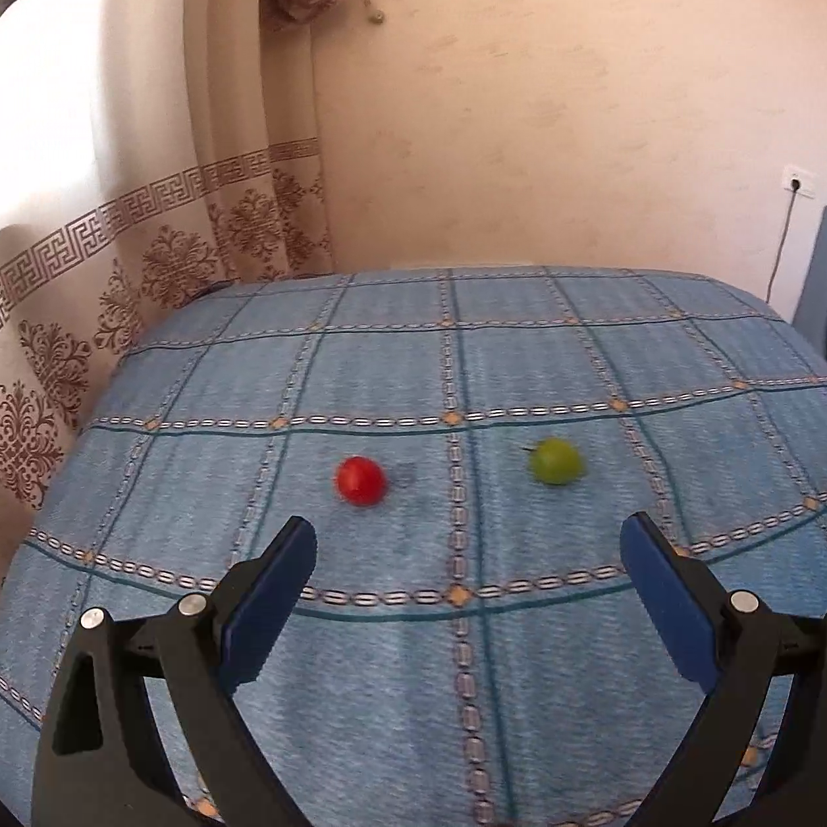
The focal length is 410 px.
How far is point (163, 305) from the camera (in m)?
0.465
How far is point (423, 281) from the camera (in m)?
0.467
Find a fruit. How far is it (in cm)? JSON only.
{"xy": [360, 480], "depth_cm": 21.7}
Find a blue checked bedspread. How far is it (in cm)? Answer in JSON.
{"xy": [470, 662], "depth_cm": 15.9}
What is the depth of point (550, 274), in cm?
48.9
